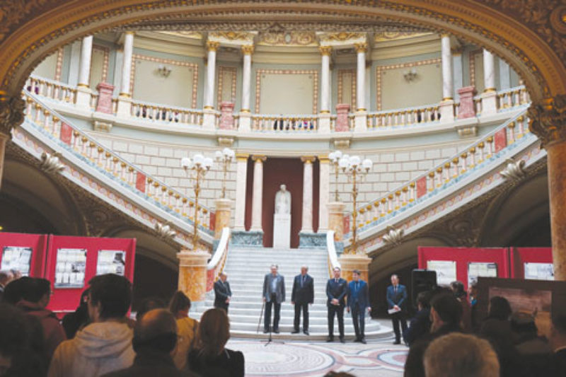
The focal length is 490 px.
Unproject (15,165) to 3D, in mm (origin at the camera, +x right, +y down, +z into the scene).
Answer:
(-5931, -503, 10898)

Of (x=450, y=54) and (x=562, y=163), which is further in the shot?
(x=450, y=54)

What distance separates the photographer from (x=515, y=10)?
554cm

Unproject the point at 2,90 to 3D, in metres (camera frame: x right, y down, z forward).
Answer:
(-3.40, -1.18, 5.94)

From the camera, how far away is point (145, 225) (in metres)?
11.8

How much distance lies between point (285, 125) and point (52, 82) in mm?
7249

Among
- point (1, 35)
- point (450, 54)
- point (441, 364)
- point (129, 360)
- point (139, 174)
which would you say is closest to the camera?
point (441, 364)

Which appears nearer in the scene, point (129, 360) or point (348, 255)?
point (129, 360)

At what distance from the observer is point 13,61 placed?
5.84m

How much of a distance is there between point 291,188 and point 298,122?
233 centimetres

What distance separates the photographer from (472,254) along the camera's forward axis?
869cm

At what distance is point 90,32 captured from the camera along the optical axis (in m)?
6.22

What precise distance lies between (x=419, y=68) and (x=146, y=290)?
1181 centimetres

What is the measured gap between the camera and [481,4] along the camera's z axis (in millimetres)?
5555

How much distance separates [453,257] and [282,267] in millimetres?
4496

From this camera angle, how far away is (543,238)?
12688 mm

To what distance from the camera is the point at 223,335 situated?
2506mm

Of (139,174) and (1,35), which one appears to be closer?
(1,35)

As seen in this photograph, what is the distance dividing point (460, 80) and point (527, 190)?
6.76 m

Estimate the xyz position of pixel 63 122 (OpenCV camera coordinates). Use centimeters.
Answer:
(-490, -148, 1095)

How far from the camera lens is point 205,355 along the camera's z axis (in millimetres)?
2496

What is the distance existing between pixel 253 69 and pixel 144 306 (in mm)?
16084

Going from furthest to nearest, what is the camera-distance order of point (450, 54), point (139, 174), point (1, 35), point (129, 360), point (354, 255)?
point (450, 54), point (139, 174), point (354, 255), point (1, 35), point (129, 360)
